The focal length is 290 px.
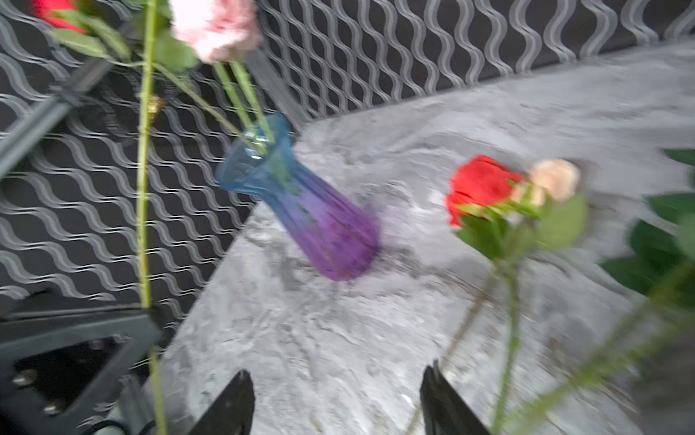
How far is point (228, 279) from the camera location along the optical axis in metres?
0.60

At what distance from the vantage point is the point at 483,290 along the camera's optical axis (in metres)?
0.31

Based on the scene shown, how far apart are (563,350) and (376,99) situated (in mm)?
578

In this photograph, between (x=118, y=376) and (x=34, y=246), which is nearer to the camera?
(x=118, y=376)

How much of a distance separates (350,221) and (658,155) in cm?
32.2

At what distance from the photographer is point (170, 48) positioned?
285 mm

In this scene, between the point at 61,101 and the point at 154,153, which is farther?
the point at 154,153

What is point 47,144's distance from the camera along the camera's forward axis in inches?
18.78

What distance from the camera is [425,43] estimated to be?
1.742 ft

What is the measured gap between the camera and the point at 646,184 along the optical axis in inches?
11.37

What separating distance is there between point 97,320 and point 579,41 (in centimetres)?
61.3

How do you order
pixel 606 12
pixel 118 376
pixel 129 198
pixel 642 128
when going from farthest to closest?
pixel 129 198 > pixel 606 12 > pixel 642 128 > pixel 118 376

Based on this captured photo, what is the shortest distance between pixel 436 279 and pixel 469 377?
105 millimetres

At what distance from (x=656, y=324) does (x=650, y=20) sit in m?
0.37

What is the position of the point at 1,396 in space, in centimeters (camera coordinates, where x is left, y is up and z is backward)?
(16.8, -8.2, -12.9)

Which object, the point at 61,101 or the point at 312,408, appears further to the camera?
the point at 61,101

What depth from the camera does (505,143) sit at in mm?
404

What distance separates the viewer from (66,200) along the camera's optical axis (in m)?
0.50

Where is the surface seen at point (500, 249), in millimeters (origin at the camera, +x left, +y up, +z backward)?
(-164, -33, -315)

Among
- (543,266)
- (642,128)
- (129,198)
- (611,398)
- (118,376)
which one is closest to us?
(118,376)

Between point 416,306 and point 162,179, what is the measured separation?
0.59m

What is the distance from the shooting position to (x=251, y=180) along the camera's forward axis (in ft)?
0.90

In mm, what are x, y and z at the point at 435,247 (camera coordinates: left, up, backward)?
(-114, -37, -374)
